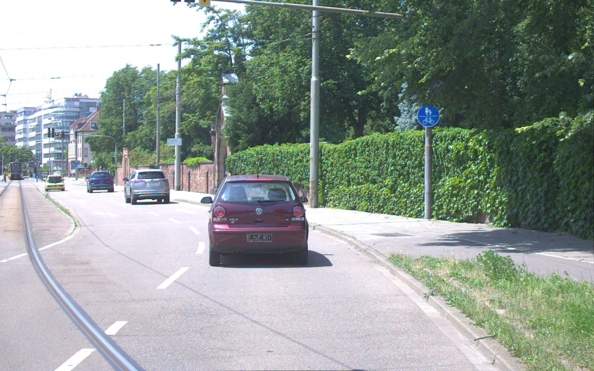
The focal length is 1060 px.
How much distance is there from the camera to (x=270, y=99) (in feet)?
166

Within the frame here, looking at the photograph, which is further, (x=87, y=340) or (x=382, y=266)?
(x=382, y=266)

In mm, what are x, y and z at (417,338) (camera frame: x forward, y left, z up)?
(10127, -1171, -1484)

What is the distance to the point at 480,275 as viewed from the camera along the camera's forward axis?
1517 cm

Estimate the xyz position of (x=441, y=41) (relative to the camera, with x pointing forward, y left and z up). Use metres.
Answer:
(18.93, -2.62, 2.49)

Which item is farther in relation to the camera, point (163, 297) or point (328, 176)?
point (328, 176)

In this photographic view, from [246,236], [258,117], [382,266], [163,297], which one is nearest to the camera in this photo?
[163,297]

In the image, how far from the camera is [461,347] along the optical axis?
380 inches

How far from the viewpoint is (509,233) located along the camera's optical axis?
22.9 meters

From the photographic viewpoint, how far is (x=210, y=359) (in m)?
8.99

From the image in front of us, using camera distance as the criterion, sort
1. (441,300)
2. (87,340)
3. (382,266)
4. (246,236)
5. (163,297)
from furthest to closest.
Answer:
1. (382,266)
2. (246,236)
3. (163,297)
4. (441,300)
5. (87,340)

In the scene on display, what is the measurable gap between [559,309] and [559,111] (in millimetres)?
9784

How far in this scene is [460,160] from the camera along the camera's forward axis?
27.2 meters

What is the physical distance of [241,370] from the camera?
28.0ft

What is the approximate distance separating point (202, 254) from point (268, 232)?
13.5 ft

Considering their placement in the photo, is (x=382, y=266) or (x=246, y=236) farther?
(x=382, y=266)

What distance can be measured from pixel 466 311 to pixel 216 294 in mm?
3813

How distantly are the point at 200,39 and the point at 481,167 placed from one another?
1435 inches

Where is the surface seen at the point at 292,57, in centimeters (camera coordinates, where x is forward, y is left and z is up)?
(5505, 13, 643)

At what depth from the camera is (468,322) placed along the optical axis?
10589 millimetres

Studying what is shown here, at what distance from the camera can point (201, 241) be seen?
23.9 m

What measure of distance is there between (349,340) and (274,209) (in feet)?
21.6

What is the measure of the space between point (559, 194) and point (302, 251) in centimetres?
793
